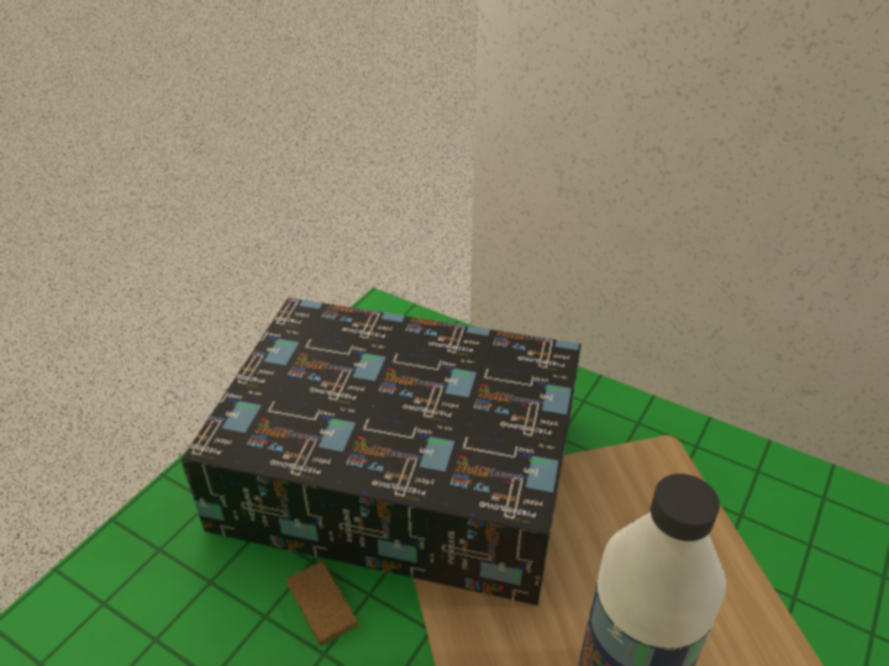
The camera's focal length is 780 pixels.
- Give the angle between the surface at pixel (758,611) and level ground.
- about 0 deg
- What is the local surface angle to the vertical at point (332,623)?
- about 90 deg
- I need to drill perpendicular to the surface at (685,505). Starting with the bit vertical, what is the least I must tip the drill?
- about 0 deg
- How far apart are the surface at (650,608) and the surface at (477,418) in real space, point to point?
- about 21.1 centimetres
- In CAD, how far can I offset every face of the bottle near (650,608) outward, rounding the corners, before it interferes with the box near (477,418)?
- about 4.7 centimetres
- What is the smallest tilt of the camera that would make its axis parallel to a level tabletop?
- about 40 deg
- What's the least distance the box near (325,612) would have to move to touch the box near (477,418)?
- about 0.5 centimetres
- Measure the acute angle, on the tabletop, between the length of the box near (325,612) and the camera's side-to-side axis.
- about 58 deg
